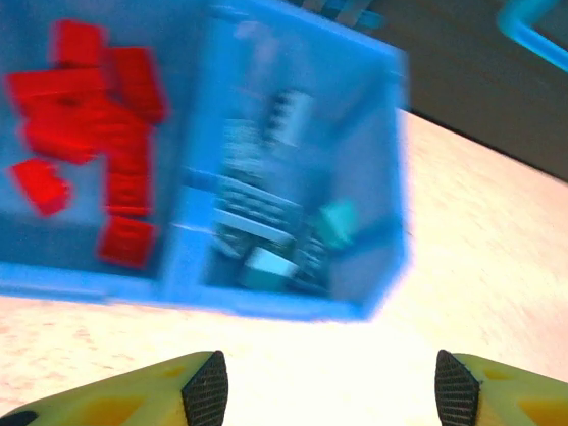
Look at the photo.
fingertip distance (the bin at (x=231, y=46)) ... 0.26 m
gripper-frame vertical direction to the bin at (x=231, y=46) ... up
